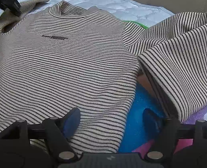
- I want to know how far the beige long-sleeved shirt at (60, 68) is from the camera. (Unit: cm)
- About 20.2cm from the camera.
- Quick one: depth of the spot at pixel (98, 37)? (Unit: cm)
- It's about 24.8cm away.
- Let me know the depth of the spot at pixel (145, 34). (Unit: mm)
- That's 254mm.
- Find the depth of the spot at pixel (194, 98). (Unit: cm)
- Looks like 14.1cm.
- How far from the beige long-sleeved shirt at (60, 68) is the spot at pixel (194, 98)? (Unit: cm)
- About 17.3cm, straight-line.
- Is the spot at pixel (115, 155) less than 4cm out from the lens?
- No
